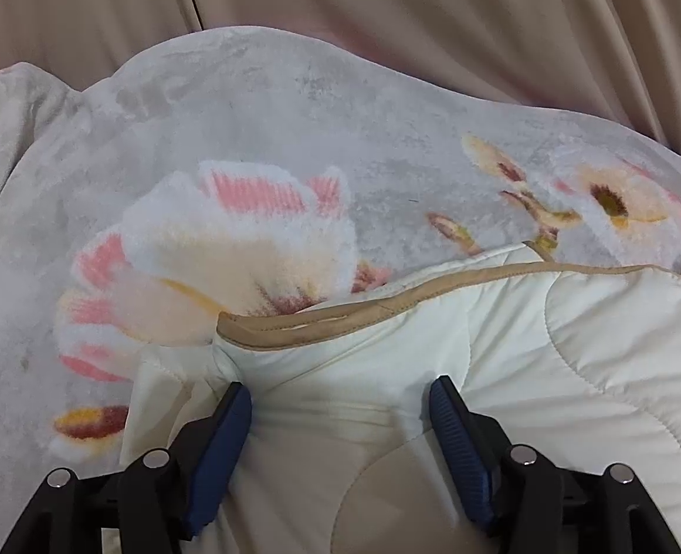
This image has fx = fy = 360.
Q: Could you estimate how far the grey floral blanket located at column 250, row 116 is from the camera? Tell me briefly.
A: About 251 millimetres from the camera.
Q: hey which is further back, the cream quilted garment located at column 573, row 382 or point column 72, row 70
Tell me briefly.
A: Point column 72, row 70 is the more distant one.
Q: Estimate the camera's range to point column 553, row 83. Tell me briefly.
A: Looks like 313 millimetres.
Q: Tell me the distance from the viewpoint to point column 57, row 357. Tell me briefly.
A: That's 144 millimetres.
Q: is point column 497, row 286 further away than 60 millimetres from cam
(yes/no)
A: Yes.
